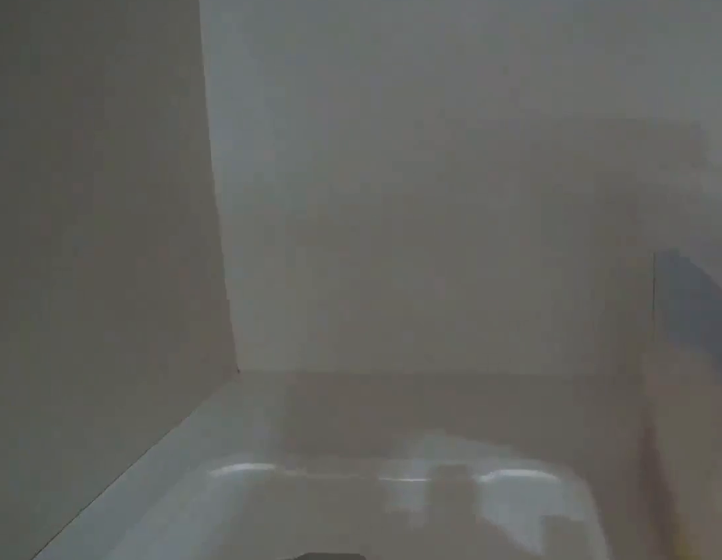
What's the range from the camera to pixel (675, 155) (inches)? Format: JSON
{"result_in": 23.3}
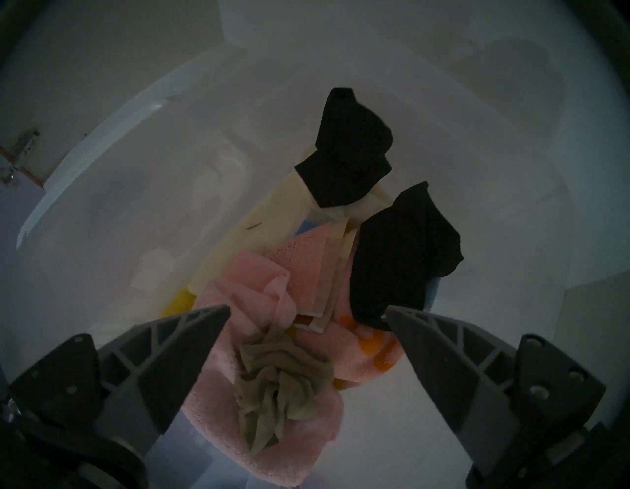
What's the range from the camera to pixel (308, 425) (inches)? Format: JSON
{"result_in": 8.4}
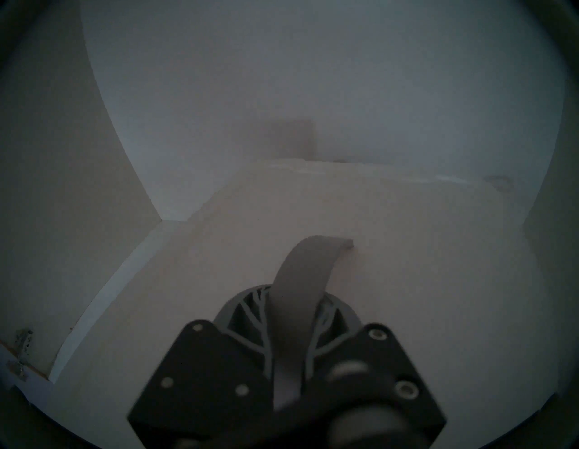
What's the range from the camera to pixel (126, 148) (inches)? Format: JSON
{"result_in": 19.5}
